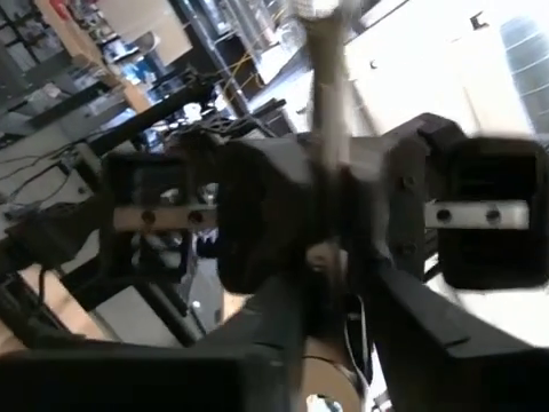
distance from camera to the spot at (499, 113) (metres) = 2.5
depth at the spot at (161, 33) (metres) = 2.1
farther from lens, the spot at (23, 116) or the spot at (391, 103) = spot at (391, 103)
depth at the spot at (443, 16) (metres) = 2.5
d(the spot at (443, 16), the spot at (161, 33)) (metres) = 1.9
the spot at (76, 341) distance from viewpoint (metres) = 0.6
